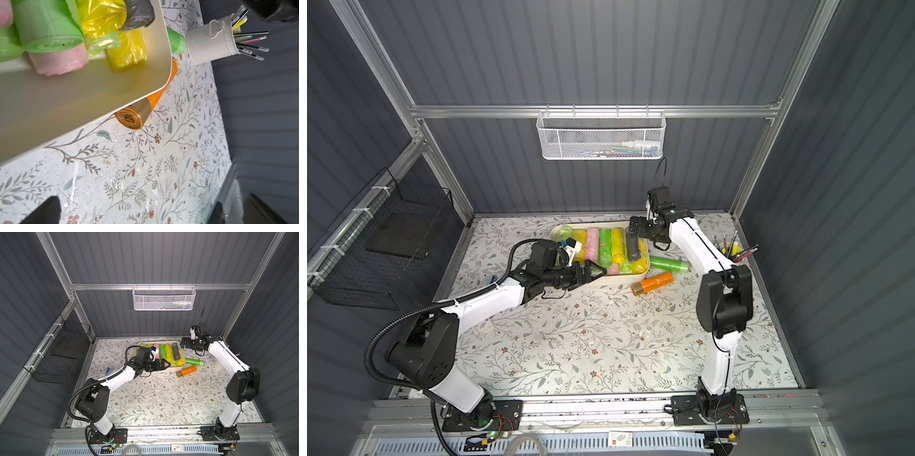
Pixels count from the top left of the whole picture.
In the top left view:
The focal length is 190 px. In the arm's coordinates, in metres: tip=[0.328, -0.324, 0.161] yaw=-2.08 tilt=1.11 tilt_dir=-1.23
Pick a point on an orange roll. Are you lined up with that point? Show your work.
Orange roll: at (137, 114)
Where the gripper would land if it went straight down: (32, 181)
Gap right in the picture ≈ 0.098 m
Gap up in the picture ≈ 0.069 m
Picture right, in the arm's axes = (cos(yaw), sin(yaw)) = (cos(-2.08), sin(-2.08)) = (-0.487, -0.873)
Picture up, in the arm's axes = (-sin(yaw), cos(yaw)) = (0.873, -0.487)
Move = gap right × picture right + gap up × picture up = 0.098 × (-0.487, -0.873) + 0.069 × (0.873, -0.487) = (0.013, -0.119) m
Target = tip + move = (0.328, -0.324) + (0.013, -0.119) = (0.341, -0.443) m
Length of the move = √(0.013² + (-0.119)²) = 0.120 m
Lined up (within 0.02 m)? 0.120 ≥ 0.02, so no
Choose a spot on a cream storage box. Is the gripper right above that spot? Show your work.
Cream storage box: at (1, 111)
Where the gripper would land if it went straight down: (32, 181)
Gap right in the picture ≈ -0.036 m
Gap up in the picture ≈ 0.057 m
Picture right, in the arm's axes = (cos(yaw), sin(yaw)) = (cos(-2.08), sin(-2.08)) = (-0.487, -0.873)
Picture up, in the arm's axes = (-sin(yaw), cos(yaw)) = (0.873, -0.487)
Move = gap right × picture right + gap up × picture up = -0.036 × (-0.487, -0.873) + 0.057 × (0.873, -0.487) = (0.067, 0.004) m
Target = tip + move = (0.328, -0.324) + (0.067, 0.004) = (0.395, -0.320) m
Length of the move = √(0.067² + 0.004²) = 0.067 m
Lined up (within 0.02 m)? 0.067 ≥ 0.02, so no
